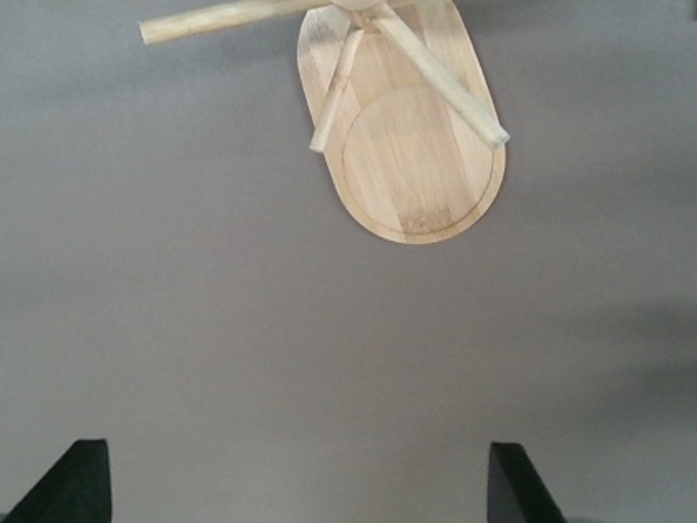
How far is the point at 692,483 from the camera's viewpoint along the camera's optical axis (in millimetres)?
604

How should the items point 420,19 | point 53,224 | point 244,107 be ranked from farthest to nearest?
point 53,224 → point 244,107 → point 420,19

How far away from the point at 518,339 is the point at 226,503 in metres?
0.323

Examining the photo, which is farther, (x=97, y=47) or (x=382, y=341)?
(x=382, y=341)

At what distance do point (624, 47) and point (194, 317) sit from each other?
0.417m

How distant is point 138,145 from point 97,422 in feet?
0.888

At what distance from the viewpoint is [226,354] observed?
0.582m

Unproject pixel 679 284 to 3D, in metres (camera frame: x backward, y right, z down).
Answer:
(-0.545, 0.279, 0.019)

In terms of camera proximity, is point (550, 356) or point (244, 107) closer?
point (244, 107)

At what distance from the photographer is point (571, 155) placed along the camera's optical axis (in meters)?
0.515

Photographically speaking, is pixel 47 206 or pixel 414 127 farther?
pixel 47 206

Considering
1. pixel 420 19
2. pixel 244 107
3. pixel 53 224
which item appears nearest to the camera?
pixel 420 19

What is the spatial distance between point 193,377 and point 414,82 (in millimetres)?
327

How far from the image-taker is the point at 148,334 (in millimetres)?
579

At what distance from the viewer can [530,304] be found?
0.556 metres

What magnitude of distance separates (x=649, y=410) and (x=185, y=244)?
43.7 centimetres

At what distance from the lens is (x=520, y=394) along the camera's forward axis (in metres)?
0.583

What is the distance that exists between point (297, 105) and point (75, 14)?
19.0cm

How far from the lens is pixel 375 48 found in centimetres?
48.5

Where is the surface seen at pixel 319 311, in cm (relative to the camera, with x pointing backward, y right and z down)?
(-56.5, -2.6, 4.3)

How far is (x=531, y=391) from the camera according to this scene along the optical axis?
58.1 cm

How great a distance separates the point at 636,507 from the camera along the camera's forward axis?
2.015 ft

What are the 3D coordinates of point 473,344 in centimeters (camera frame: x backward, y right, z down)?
(-57.0, 11.0, 7.2)
